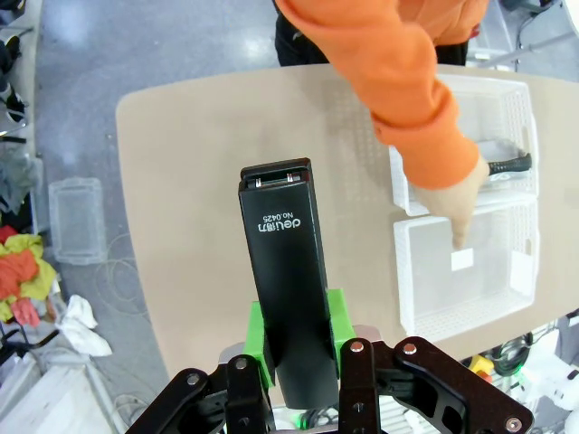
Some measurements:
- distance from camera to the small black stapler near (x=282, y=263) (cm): 13.1
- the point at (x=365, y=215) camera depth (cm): 54.7
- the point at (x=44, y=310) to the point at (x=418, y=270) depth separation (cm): 69.5
